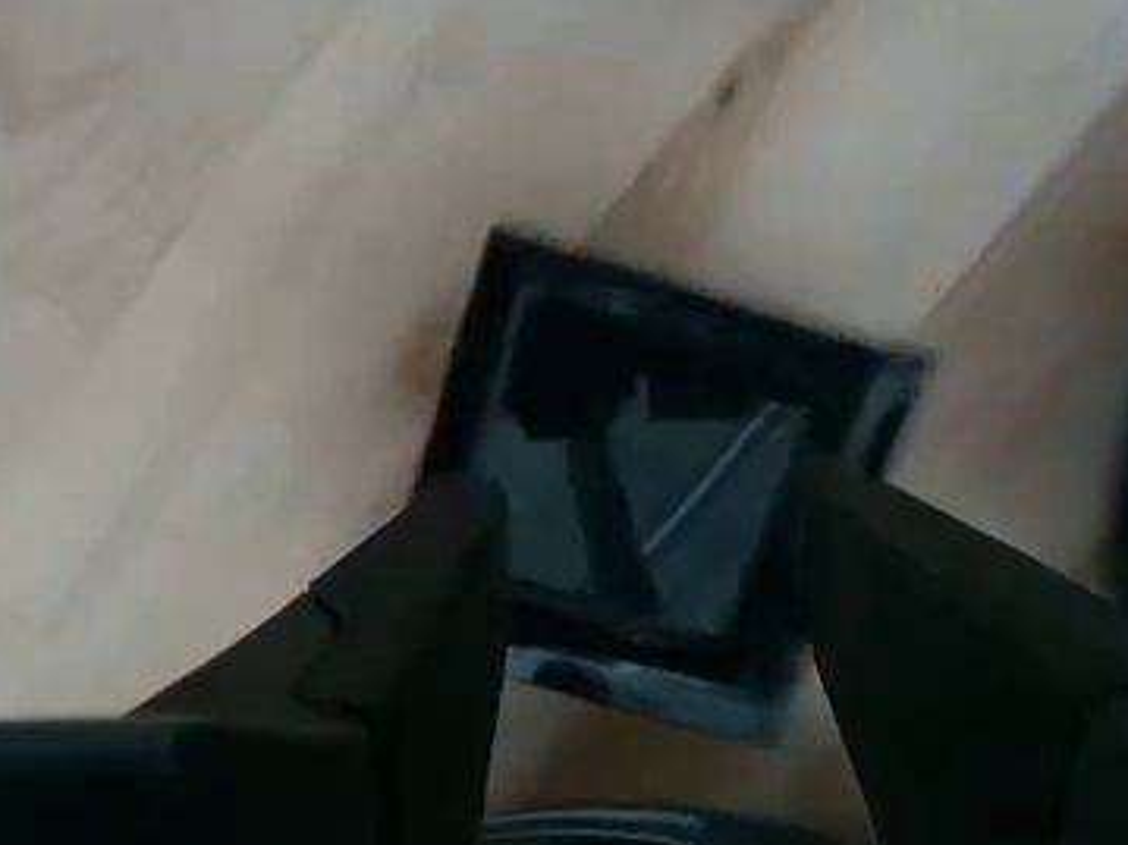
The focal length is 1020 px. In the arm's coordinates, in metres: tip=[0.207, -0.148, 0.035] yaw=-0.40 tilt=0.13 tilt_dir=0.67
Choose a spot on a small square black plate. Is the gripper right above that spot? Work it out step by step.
Small square black plate: at (639, 400)
Spot straight below the gripper: (607, 407)
Error right in the image ≈ 0.005 m
Error up in the image ≈ 0.002 m
Image right, in the arm's axes = (cos(yaw), sin(yaw)) = (cos(-0.40), sin(-0.40)) = (0.921, -0.389)
Image up, in the arm's axes = (-sin(yaw), cos(yaw)) = (0.389, 0.921)
Move = error right × image right + error up × image up = 0.005 × (0.921, -0.389) + 0.002 × (0.389, 0.921) = (0.005, 0.000) m
New position = tip + move = (0.207, -0.148) + (0.005, 0.000) = (0.212, -0.148) m
Length of the move = √(0.005² + 0.000²) = 0.005 m
Lined up (within 0.02 m)? 0.005 < 0.02, so yes
